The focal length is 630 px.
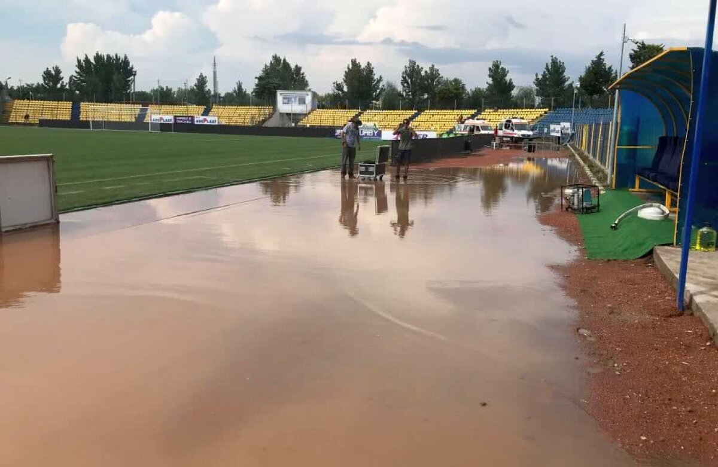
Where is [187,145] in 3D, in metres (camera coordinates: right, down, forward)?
(-10.68, -5.48, 39.41)

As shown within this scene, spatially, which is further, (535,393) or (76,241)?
(76,241)

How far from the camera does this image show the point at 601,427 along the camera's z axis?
4145 mm

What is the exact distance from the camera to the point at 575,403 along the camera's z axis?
4469 mm

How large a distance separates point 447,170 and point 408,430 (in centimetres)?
2202

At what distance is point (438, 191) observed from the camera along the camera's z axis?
57.2 feet

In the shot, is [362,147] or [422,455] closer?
[422,455]

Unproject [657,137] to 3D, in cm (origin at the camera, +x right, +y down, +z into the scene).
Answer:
(794, -254, 1680)

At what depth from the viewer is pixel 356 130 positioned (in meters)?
20.2

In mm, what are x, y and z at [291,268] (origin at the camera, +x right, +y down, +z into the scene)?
(-873, 446, 8133)

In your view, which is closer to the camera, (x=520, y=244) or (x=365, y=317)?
(x=365, y=317)

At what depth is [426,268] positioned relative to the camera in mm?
8273

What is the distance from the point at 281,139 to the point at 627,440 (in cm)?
5482

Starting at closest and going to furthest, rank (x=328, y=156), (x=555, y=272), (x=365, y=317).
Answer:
(x=365, y=317) → (x=555, y=272) → (x=328, y=156)

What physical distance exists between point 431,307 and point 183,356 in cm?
265

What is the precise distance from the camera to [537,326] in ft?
20.0

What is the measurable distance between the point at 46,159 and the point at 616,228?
32.2 feet

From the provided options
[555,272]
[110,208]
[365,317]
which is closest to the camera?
[365,317]

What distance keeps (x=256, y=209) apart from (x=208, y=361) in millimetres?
8280

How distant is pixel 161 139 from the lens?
49.7m

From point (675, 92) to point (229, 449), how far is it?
12889 millimetres

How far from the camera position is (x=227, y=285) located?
7258 millimetres

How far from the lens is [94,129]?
242ft
